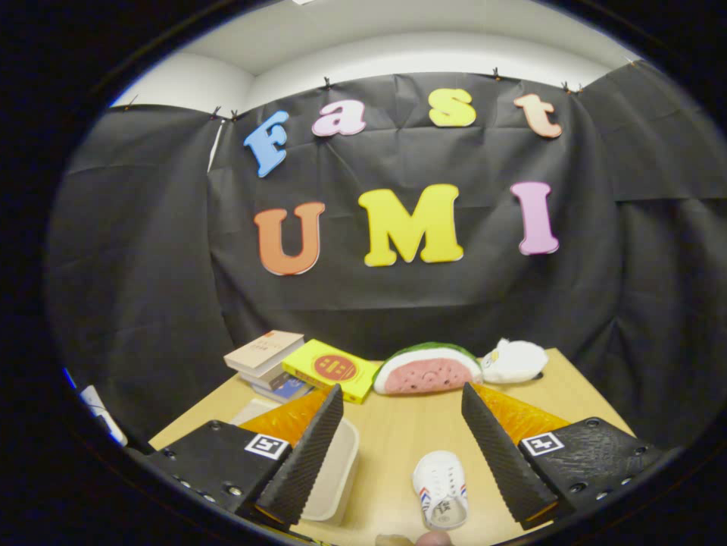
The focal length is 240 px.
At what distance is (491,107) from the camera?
70.5 centimetres

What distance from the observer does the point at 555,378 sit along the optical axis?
1.536 ft

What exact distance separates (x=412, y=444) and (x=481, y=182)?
0.96 m

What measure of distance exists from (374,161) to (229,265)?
81.2 centimetres

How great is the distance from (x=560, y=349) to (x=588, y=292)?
0.30 m

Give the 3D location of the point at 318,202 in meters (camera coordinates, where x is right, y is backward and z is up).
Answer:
(-0.192, -0.948, 0.327)

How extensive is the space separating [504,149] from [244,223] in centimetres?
117.8

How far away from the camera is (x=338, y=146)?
89.9cm

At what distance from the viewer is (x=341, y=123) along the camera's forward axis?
87.6cm

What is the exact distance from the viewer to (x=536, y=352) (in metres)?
0.49

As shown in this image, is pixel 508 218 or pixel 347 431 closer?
pixel 347 431

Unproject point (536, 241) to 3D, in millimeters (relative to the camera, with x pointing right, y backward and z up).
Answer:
(624, -724, 139)

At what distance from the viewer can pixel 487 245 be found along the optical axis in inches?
30.95

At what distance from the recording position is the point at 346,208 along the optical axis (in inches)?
36.24

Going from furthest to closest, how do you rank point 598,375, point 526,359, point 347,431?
point 598,375, point 526,359, point 347,431

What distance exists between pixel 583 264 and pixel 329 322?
106.8 centimetres

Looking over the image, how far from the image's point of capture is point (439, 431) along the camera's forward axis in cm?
41.1

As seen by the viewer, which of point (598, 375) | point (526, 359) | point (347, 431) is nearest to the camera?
point (347, 431)

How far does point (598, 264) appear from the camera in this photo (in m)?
0.63

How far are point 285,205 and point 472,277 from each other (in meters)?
0.83

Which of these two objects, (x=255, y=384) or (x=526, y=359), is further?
(x=255, y=384)

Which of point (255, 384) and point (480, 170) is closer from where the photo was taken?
point (255, 384)

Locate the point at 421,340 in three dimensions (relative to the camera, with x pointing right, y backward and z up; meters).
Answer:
(0.215, -0.884, -0.295)
